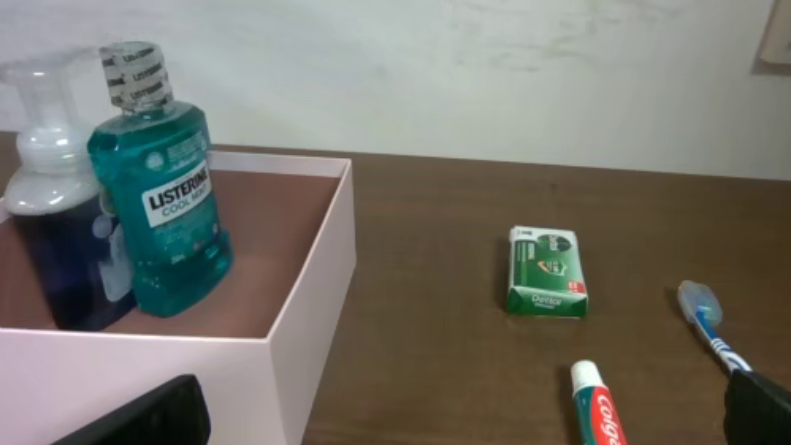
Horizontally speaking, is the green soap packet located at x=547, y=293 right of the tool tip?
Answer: Yes
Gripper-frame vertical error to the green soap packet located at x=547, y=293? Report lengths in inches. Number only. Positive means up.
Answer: -5.2
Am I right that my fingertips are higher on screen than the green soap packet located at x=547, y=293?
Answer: No
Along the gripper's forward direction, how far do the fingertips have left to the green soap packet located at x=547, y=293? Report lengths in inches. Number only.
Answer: 9.4
